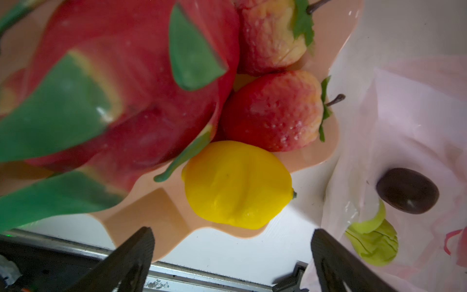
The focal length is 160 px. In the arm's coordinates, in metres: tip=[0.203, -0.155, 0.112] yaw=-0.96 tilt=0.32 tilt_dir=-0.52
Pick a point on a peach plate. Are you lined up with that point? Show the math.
Peach plate: pixel (154, 206)
Spot straight below the gripper: (227, 221)
Offset right in the image ≈ -0.053 m
Offset up in the image ≈ -0.019 m, ignoring height (the point only appears above the landing spot because of the viewpoint)
Image right, in the arm's axes = (cos(yaw), sin(yaw)) = (cos(-0.96), sin(-0.96)) = (0.574, -0.819)
Image up, in the arm's axes = (-sin(yaw), cos(yaw)) = (0.819, 0.574)
Move = offset right × image right + offset up × image up = -0.053 × (0.574, -0.819) + (-0.019) × (0.819, 0.574) = (-0.046, 0.033) m
New position = tip + move = (0.203, -0.155) + (-0.046, 0.033) = (0.157, -0.122) m
Length of the move = √((-0.046)² + 0.033²) = 0.057 m
Lined up (within 0.02 m)? 0.057 ≥ 0.02, so no
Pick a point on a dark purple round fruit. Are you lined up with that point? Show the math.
Dark purple round fruit: pixel (406, 189)
Spot straight below the gripper: (227, 221)
Offset right in the image ≈ 0.276 m
Offset up in the image ≈ -0.056 m, ignoring height (the point only appears above the landing spot because of the viewpoint)
Image right, in the arm's axes = (cos(yaw), sin(yaw)) = (cos(-0.96), sin(-0.96)) = (0.574, -0.819)
Image up, in the arm's axes = (-sin(yaw), cos(yaw)) = (0.819, 0.574)
Move = offset right × image right + offset up × image up = 0.276 × (0.574, -0.819) + (-0.056) × (0.819, 0.574) = (0.113, -0.258) m
New position = tip + move = (0.203, -0.155) + (0.113, -0.258) = (0.316, -0.413) m
Length of the move = √(0.113² + (-0.258)²) = 0.282 m
Lined up (within 0.02 m)? 0.282 ≥ 0.02, so no
